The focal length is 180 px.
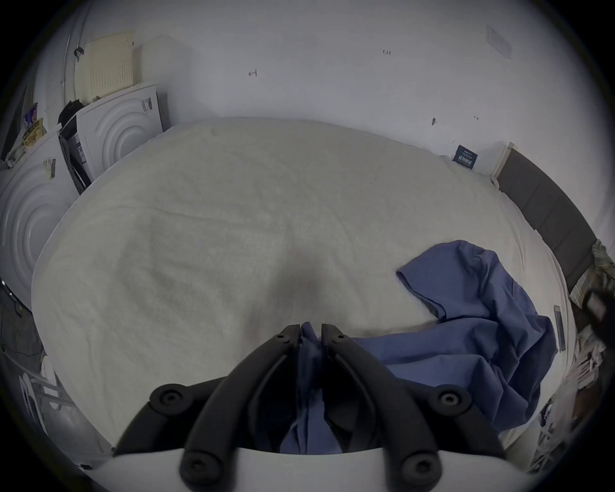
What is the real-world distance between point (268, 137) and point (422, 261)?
0.53 metres

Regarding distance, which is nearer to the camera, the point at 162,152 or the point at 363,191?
the point at 363,191

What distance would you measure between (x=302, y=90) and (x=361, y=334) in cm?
102.8

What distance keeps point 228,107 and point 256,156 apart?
77.1 cm

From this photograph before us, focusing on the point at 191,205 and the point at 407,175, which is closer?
the point at 191,205

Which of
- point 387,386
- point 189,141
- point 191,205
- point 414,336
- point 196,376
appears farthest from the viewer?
point 189,141

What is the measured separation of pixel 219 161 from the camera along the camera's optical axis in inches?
14.34

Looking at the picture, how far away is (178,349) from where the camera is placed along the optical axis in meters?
0.13

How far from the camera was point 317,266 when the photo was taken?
0.21 meters

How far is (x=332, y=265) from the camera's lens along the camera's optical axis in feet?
0.71

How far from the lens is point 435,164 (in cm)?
58.6

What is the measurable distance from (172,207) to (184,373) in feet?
0.86

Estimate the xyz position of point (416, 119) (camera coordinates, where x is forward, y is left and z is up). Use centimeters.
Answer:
(70.1, -57.9, 67.5)

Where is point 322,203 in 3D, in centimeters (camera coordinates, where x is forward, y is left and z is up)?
(29.0, -2.4, 7.0)

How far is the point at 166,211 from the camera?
0.25 metres

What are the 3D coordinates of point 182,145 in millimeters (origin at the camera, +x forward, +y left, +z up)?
(450, 414, 334)

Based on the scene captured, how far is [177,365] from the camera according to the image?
123mm

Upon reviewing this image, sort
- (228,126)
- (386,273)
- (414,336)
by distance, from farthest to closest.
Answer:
(228,126), (386,273), (414,336)

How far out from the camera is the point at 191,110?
30.52 inches

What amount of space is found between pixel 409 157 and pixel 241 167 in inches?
23.13

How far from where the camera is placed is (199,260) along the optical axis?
201 mm

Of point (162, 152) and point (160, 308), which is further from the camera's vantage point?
point (162, 152)

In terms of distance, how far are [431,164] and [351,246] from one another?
645mm
